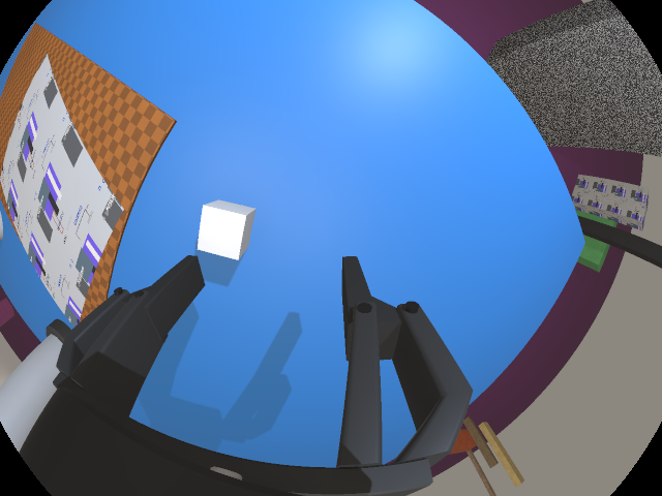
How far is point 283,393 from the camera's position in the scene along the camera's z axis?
0.659 feet

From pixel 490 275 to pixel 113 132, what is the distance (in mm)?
353

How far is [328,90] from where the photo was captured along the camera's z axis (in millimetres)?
127

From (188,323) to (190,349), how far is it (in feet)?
0.104

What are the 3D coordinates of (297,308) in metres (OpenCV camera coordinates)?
(-0.026, 0.046, 0.171)

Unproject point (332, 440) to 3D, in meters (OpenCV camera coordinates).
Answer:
(0.002, 0.267, 0.245)

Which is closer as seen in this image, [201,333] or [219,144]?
[219,144]

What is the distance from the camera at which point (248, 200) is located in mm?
144

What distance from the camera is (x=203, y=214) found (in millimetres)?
117

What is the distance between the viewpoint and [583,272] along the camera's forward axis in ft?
4.092

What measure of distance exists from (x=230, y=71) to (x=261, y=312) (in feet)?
0.582

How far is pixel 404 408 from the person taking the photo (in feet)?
0.773

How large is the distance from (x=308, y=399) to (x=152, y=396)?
0.210 m

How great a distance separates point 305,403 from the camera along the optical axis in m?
0.209

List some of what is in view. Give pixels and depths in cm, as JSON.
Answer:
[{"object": "block", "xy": [226, 228], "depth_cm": 12.1}]

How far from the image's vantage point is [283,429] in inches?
8.84

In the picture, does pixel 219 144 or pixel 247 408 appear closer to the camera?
pixel 219 144

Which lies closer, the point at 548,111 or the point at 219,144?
the point at 219,144
